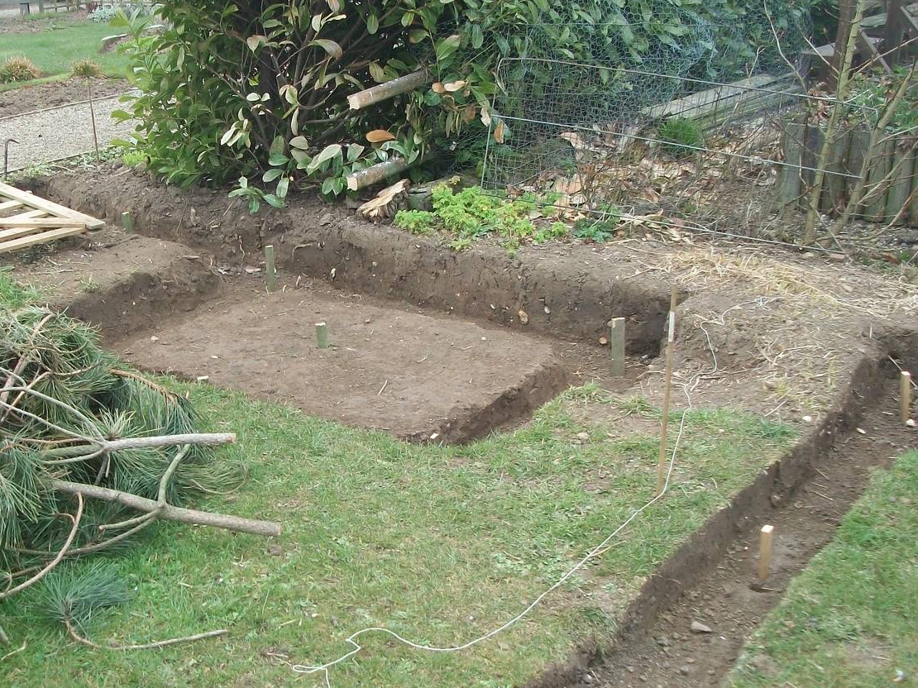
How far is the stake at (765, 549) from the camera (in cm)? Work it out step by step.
Opposite edges: (767, 524), (762, 581)
Actual size ≈ 15.0 cm
Size in the image = √((767 − 762)² + (581 − 524)²) = 57 px
Focal length ≈ 1220 px
Depth = focal length × actual size / size in the image = 1220 × 15.0 / 57 = 321.1 cm
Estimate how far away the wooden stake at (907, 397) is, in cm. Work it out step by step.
Opposite edges: (906, 370), (905, 425)
Actual size ≈ 18.9 cm
Size in the image = √((906 − 905)² + (425 − 370)²) = 55 px
Depth = focal length × actual size / size in the image = 1220 × 18.9 / 55 = 419.2 cm
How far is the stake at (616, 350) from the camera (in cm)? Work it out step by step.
Opposite edges: (618, 316), (617, 376)
Actual size ≈ 24.0 cm
Size in the image = √((618 − 617)² + (376 − 316)²) = 60 px
Depth = focal length × actual size / size in the image = 1220 × 24.0 / 60 = 488.0 cm
